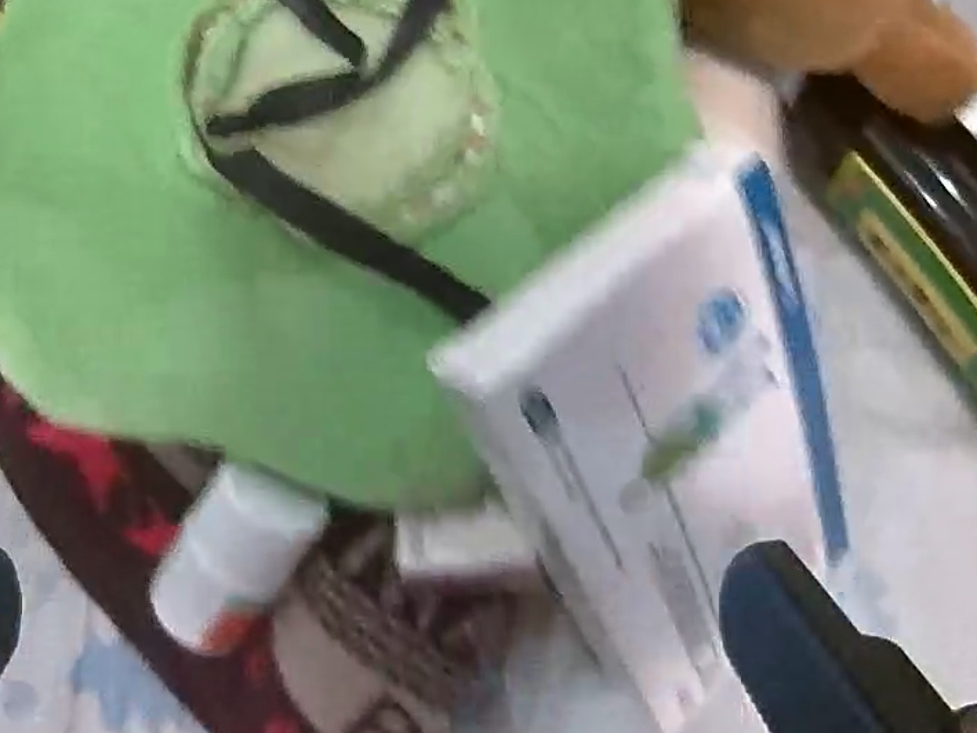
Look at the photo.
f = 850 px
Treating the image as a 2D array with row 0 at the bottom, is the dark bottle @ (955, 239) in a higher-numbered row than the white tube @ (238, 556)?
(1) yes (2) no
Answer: 1
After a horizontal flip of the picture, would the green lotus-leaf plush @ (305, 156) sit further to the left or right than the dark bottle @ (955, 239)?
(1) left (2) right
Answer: 2
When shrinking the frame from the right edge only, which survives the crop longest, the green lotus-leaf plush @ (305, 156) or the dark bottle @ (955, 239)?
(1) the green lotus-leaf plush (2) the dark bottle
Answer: 1
